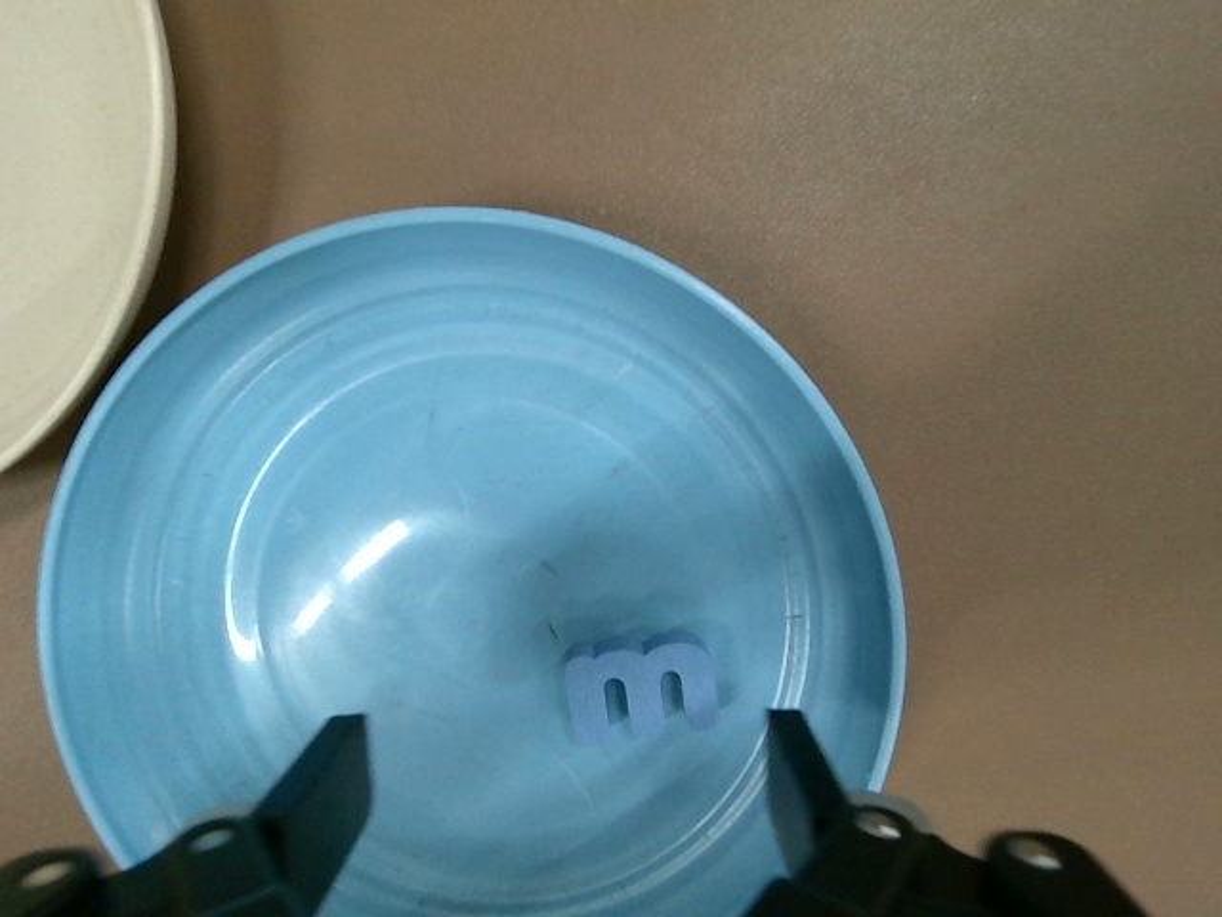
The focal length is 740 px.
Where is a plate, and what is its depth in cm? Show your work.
Location: (434, 457)
Edge pixels: (44, 564), (894, 559)
Apparent size = sqrt((894 - 44)**2 + (564 - 559)**2) = 850 px
Actual size ~ 19.1 cm
Distance = focal length * actual size / apparent size = 740 * 19.1 / 850 = 16.6 cm
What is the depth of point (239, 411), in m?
0.179
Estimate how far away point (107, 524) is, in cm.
17.4
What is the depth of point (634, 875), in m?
0.187
